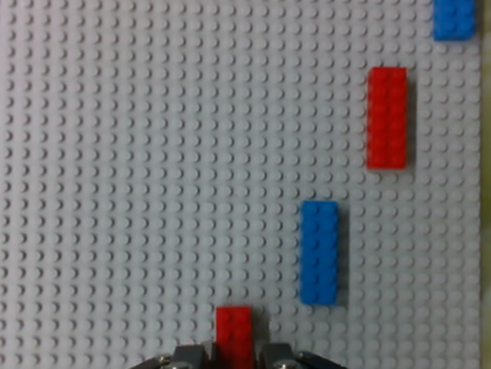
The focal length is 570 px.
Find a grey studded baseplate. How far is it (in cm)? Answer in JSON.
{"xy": [64, 163], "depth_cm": 26.5}
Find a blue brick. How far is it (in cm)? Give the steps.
Pixel: (317, 251)
Edge pixels: (319, 200), (319, 304)
Apparent size = 304 - 200 = 104 px
Physical size ≈ 4.7 cm
Depth = focal length × physical size / apparent size = 570 × 4.7 / 104 = 25.8 cm
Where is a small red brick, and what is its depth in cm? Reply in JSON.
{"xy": [234, 329], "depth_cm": 25.6}
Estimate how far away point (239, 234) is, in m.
0.268
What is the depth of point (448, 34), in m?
0.268
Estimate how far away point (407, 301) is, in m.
0.270
